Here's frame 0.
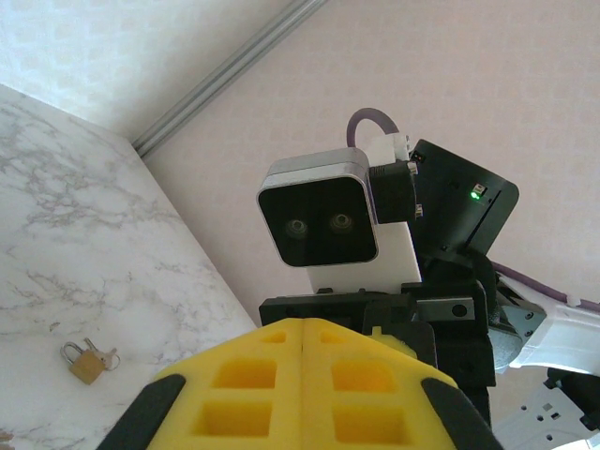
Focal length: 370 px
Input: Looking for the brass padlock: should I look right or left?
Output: Left
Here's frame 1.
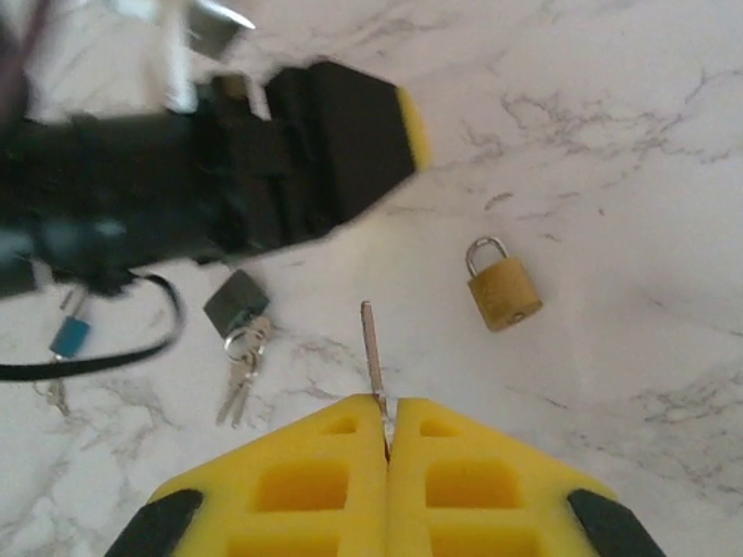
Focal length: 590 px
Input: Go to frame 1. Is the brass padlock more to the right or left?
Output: Right
